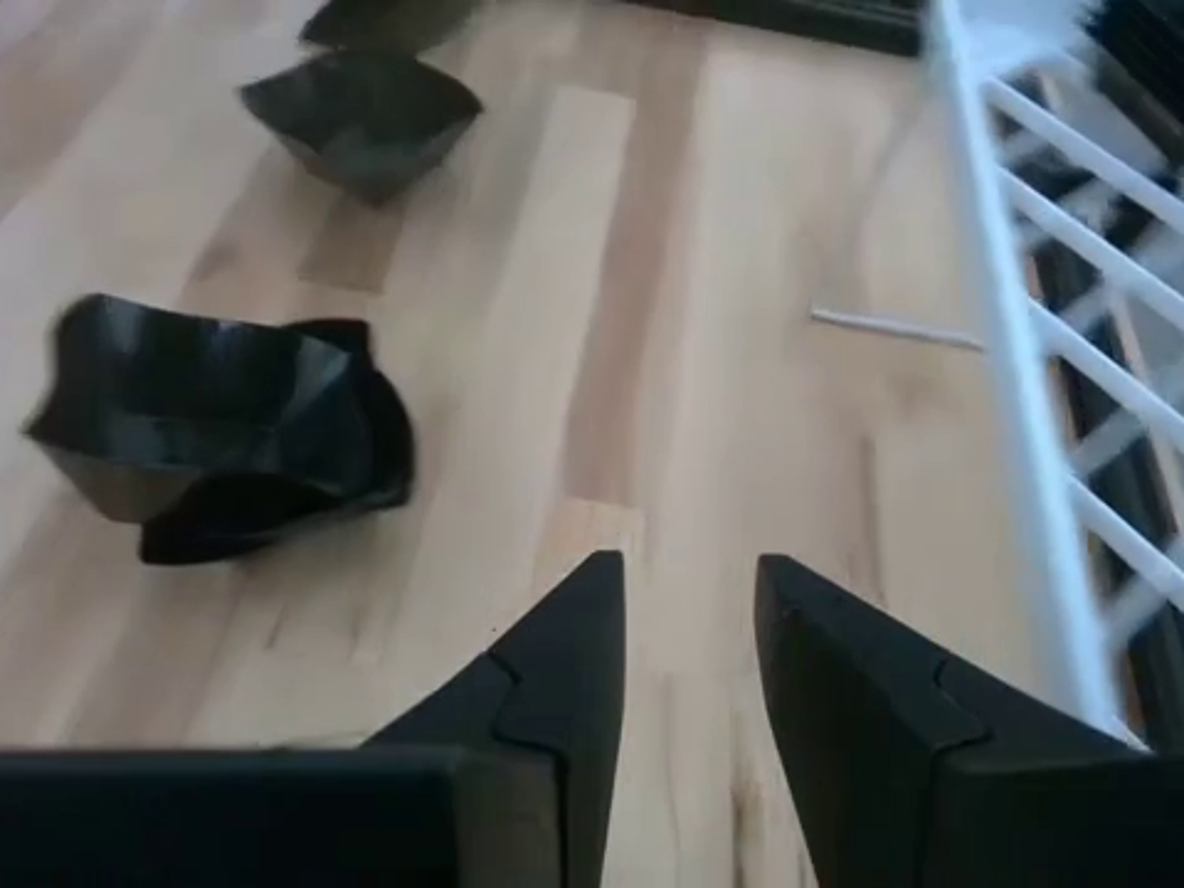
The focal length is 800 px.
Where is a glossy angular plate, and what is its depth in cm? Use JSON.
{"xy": [371, 112], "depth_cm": 37.7}
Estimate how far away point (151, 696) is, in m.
0.253
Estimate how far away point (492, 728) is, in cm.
6.1
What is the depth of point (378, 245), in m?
0.376
